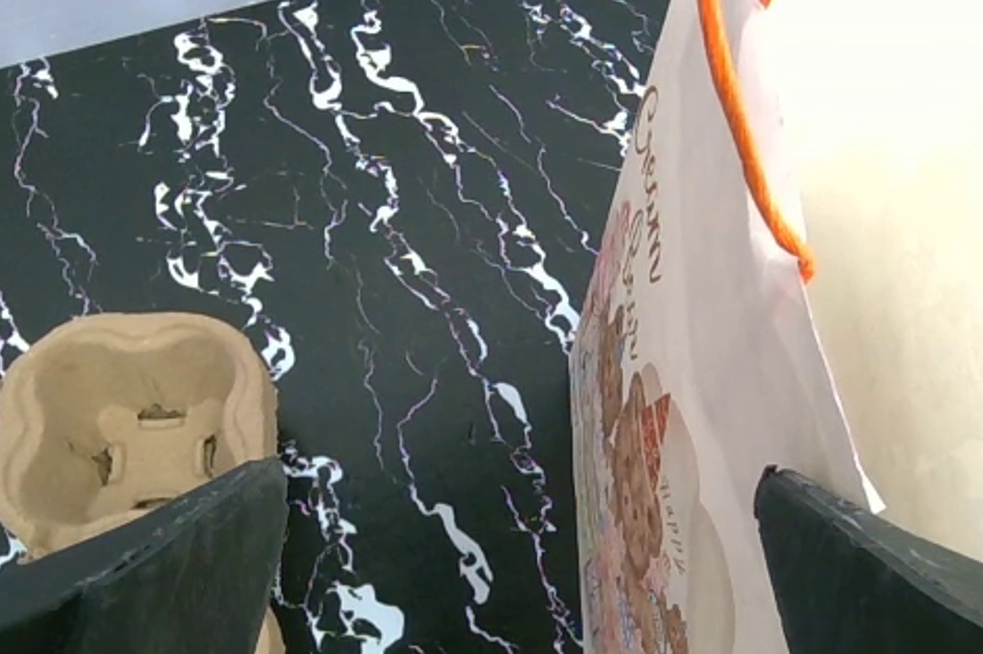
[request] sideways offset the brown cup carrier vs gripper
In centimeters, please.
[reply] Left: 18.9 centimeters.
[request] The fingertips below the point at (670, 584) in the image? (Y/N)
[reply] N.
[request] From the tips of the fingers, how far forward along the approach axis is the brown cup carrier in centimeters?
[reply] Around 14.9 centimeters.
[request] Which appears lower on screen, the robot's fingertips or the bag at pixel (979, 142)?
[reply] The robot's fingertips.
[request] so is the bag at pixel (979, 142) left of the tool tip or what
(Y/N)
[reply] N.
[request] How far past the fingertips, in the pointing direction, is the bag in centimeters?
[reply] Around 14.9 centimeters.
